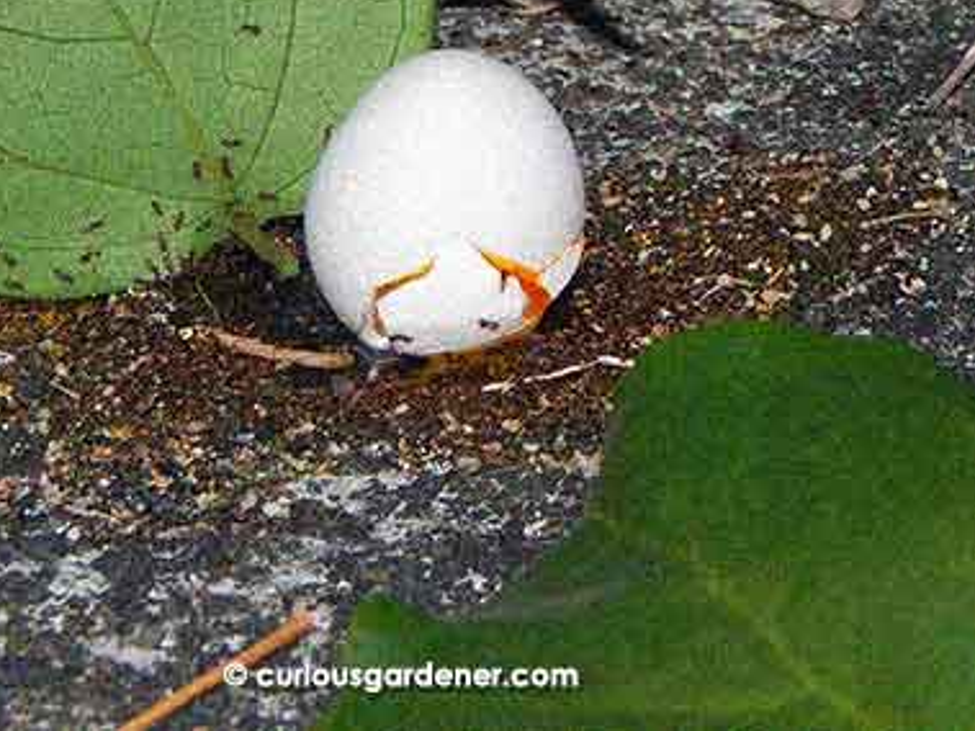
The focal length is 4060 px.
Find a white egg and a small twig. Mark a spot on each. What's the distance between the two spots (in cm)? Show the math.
White egg: at (446, 207), depth ~ 32.6 cm
Small twig: at (281, 351), depth ~ 34.4 cm
Offset in the image plane ~ 1.8 cm
Depth offset = 34.4 - 32.6 = 1.8 cm
Total distance = sqrt(offset in the image plane**2 + depth offset**2) = sqrt(1.8**2 + 1.8**2) = 2.5 cm
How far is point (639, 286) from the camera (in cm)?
35.0
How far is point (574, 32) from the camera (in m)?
0.387
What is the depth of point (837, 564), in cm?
29.2
